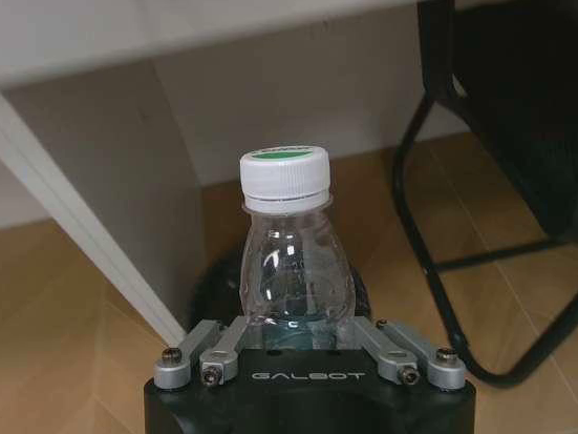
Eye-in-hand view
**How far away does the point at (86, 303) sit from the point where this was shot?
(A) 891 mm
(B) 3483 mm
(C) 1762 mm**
A

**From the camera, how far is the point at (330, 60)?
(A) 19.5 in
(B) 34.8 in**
B

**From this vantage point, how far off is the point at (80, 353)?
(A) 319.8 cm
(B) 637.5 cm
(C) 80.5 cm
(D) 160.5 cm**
C

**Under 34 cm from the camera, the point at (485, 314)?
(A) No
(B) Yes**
A

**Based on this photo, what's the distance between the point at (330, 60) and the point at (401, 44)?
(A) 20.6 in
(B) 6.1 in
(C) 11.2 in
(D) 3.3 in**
B

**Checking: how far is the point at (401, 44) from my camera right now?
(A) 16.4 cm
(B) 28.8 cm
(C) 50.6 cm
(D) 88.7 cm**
D

